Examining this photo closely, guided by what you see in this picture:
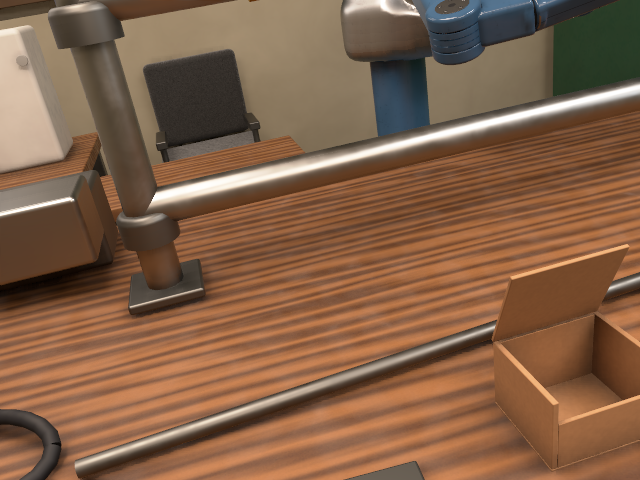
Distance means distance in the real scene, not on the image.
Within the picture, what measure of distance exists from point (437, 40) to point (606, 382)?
80.7cm

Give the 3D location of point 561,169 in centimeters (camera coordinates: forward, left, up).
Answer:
(117.7, -49.1, 14.3)

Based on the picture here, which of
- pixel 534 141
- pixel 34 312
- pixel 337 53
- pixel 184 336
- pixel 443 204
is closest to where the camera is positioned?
pixel 184 336

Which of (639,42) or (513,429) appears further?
(639,42)

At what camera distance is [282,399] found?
2.127 feet

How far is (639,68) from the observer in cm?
270.7

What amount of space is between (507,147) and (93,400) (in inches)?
40.96

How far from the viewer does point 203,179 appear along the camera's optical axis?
89.7 cm

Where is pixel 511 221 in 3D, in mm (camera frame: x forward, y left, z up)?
(1000, -331, 32)

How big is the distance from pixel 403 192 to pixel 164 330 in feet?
1.90

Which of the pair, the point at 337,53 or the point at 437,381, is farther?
the point at 337,53

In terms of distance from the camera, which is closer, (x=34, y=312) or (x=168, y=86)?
(x=34, y=312)

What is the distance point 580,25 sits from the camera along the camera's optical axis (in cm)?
302.1

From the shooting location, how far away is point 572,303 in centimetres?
57.5

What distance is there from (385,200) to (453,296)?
39.7 centimetres

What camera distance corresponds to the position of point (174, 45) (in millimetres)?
2893

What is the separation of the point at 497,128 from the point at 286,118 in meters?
2.31

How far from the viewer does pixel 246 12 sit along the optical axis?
2919 millimetres

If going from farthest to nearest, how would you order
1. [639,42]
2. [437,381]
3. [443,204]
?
[639,42]
[443,204]
[437,381]

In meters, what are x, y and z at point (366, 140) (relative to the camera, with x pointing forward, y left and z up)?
(0.945, -0.076, 0.162)

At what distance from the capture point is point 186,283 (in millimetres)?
932

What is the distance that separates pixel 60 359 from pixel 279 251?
39.4 cm

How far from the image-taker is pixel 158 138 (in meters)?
2.73
